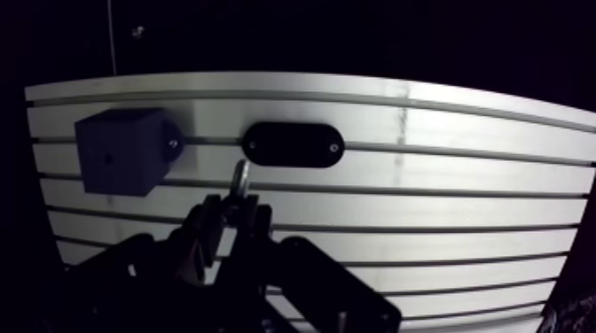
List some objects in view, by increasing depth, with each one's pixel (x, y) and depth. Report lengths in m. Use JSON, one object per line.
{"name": "blue box", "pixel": [121, 151], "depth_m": 0.287}
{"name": "black oval plate", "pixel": [264, 143], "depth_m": 0.344}

